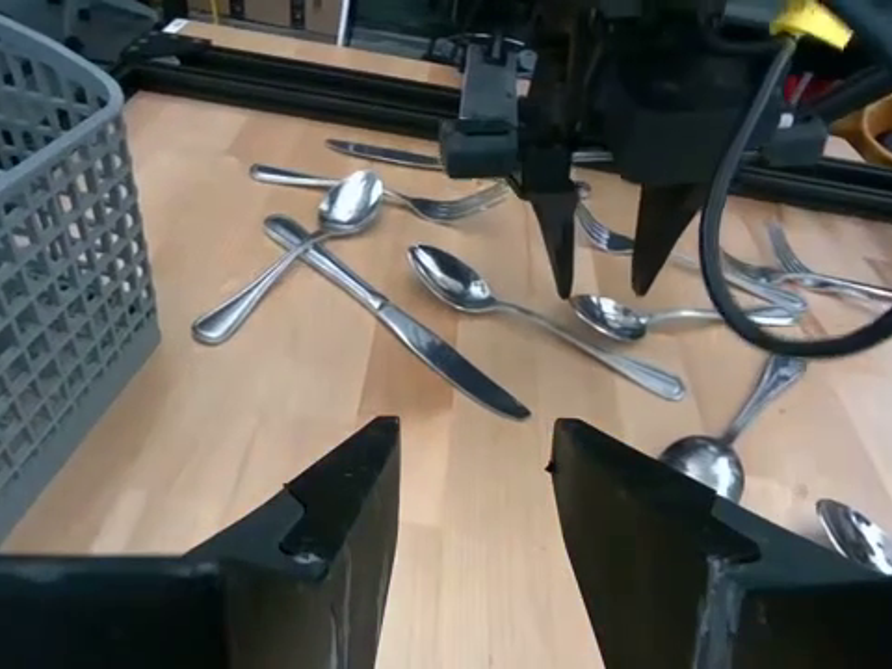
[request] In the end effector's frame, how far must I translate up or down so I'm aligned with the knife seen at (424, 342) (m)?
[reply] You'd move 0.063 m down.
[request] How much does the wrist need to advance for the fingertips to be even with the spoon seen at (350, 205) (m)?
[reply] I'd say 0.316 m.
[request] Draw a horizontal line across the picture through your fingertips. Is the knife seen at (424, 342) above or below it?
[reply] The knife seen at (424, 342) appears above the fingertips in the picture.
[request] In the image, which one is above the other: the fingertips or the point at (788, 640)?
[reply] In the image, the fingertips are above the point at (788, 640).
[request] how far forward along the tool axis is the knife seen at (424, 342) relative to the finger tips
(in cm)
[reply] That'd be 22.5 cm.
